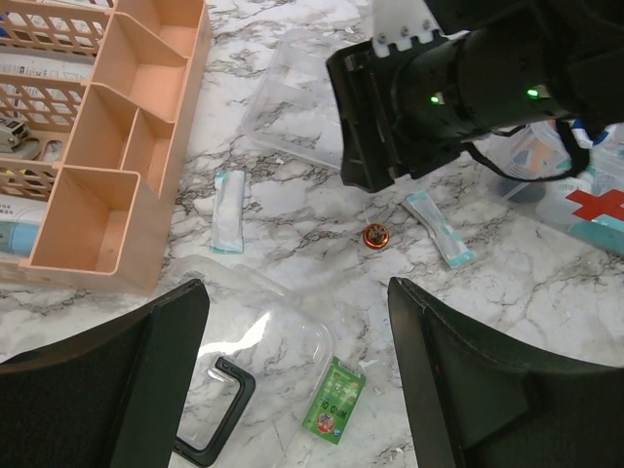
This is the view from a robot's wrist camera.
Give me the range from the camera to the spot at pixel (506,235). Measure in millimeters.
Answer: about 400 mm
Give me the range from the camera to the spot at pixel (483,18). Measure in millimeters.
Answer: about 165 mm
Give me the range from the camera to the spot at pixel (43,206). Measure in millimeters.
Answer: about 346 mm
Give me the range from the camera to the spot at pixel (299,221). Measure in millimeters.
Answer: about 390 mm
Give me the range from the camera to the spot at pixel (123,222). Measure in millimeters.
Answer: about 374 mm
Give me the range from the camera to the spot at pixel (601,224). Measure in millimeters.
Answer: about 369 mm
